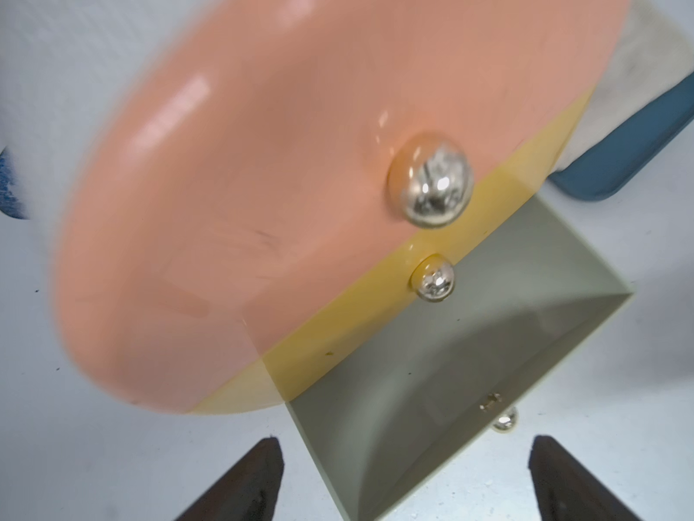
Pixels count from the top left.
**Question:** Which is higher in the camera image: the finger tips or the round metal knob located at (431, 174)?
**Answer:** The round metal knob located at (431, 174).

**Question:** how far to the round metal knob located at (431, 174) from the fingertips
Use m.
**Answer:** Roughly 0.079 m.

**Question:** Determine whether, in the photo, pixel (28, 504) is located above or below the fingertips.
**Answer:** Below.

